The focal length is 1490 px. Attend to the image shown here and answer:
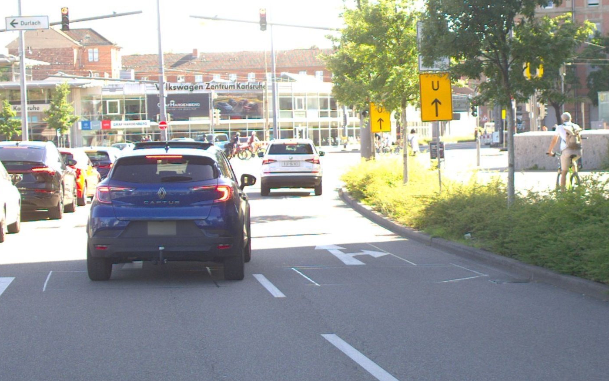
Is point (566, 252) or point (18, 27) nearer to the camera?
point (566, 252)

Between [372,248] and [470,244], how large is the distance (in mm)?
1599

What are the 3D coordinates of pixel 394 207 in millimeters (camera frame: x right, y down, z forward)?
(1887, 357, 31140)

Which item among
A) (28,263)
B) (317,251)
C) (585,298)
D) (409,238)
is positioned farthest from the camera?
(409,238)

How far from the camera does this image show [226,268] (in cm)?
1643

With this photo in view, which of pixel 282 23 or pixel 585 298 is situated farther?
pixel 282 23

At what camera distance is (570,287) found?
627 inches

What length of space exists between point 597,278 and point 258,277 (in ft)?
13.3

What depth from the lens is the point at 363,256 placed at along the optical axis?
2021 centimetres

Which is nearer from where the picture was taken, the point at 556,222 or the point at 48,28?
the point at 556,222

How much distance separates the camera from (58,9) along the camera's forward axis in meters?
51.5

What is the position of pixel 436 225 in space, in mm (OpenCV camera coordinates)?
(2268, 589, 25518)

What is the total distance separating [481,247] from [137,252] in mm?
5974

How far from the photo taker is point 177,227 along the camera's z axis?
16.4 m

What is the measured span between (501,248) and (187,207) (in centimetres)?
561

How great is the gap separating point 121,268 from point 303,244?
654 centimetres

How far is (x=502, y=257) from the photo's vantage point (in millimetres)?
19041

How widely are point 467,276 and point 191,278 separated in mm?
3220

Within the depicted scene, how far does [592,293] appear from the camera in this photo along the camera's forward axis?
49.9ft

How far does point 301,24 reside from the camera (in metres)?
52.6

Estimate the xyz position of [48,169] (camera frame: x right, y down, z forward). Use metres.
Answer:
(-5.19, -0.43, 30.26)

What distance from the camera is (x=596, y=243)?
15.0m

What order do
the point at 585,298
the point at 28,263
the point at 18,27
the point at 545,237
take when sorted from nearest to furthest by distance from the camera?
the point at 585,298, the point at 545,237, the point at 28,263, the point at 18,27
